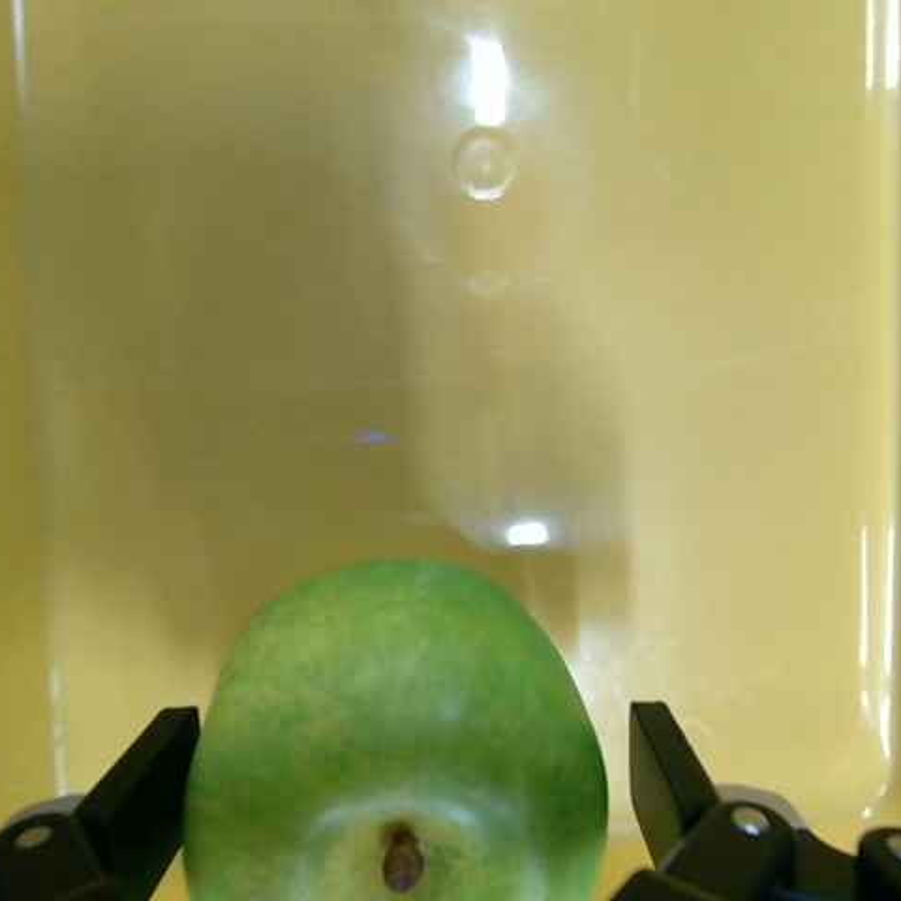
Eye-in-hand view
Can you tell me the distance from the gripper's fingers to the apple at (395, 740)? 5.3 cm.
